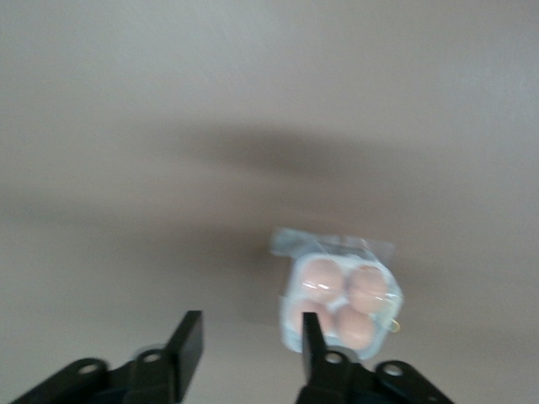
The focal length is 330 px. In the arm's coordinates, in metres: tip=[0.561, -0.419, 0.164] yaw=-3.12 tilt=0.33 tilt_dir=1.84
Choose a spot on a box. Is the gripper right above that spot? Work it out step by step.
Box: at (340, 303)
Where the gripper would land: (246, 201)
Gap right in the picture ≈ 0.090 m
Gap up in the picture ≈ -0.103 m
Picture right, in the arm's axes = (cos(yaw), sin(yaw)) = (cos(-3.12), sin(-3.12)) = (-1.000, -0.022)
Picture up, in the arm's axes = (-sin(yaw), cos(yaw)) = (0.022, -1.000)
Move = gap right × picture right + gap up × picture up = 0.090 × (-1.000, -0.022) + (-0.103) × (0.022, -1.000) = (-0.092, 0.101) m
Goal = tip + move = (0.561, -0.419) + (-0.092, 0.101) = (0.469, -0.318) m
Distance to move = √((-0.092)² + 0.101²) = 0.137 m
Lined up (within 0.02 m)? 0.137 ≥ 0.02, so no
